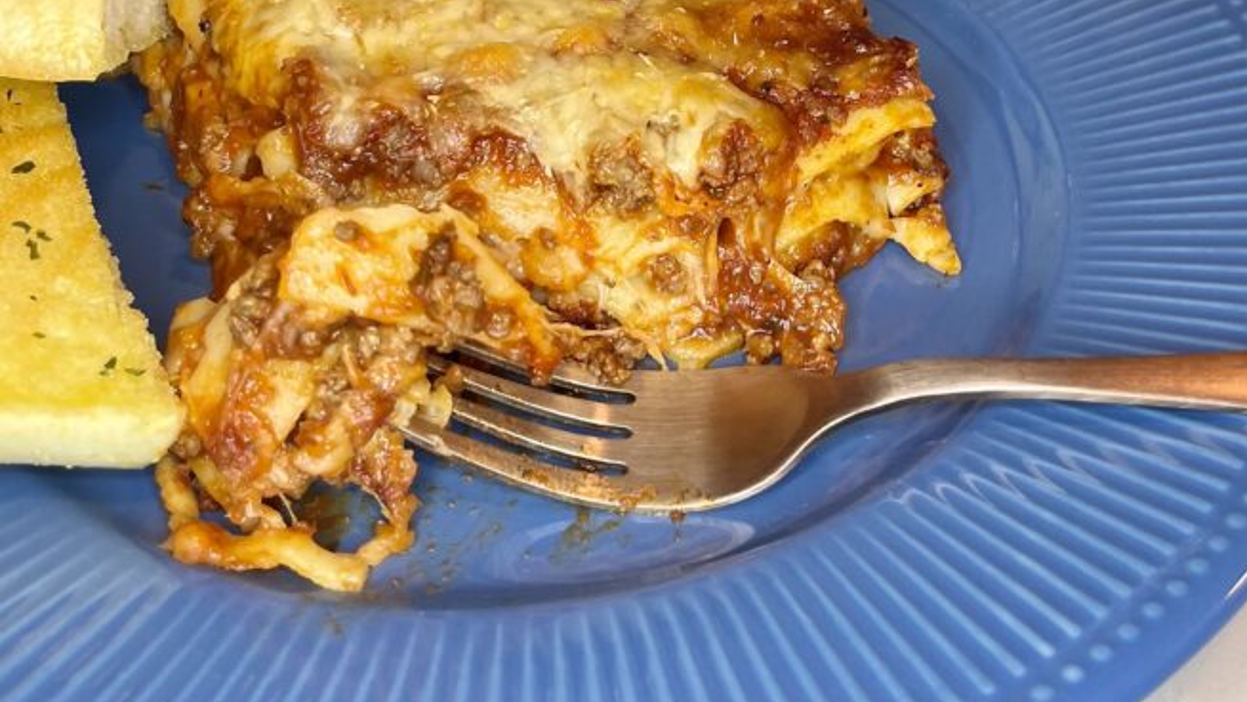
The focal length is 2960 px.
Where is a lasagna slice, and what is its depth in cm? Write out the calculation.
Position in the image: (502, 166)
Endpoints: (174, 325), (866, 20)
Size in the image = sqrt((866 - 174)**2 + (325 - 20)**2) = 756 px
True size ~ 11.9 cm
Depth = focal length * true size / size in the image = 2960 * 11.9 / 756 = 46.6 cm
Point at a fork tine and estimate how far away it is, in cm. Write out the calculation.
Position in the image: (525, 470)
Endpoints: (407, 430), (668, 508)
Size in the image = sqrt((668 - 407)**2 + (508 - 430)**2) = 272 px
True size ~ 4.1 cm
Depth = focal length * true size / size in the image = 2960 * 4.1 / 272 = 44.6 cm
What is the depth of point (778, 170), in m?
0.468
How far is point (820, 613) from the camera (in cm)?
41.2
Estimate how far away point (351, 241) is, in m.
0.444
